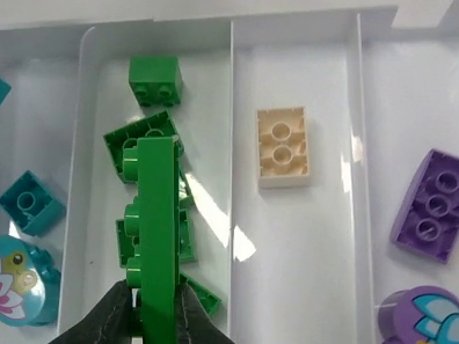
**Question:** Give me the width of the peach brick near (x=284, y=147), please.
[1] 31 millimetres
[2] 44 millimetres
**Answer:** 1

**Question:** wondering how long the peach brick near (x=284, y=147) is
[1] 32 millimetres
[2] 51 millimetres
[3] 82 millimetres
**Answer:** 2

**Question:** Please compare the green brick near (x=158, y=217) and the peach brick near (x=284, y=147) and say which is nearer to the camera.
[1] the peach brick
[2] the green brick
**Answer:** 2

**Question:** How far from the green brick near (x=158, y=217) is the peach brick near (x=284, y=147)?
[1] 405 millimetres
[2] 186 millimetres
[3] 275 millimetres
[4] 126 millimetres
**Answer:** 2

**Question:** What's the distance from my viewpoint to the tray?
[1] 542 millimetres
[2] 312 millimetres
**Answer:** 2

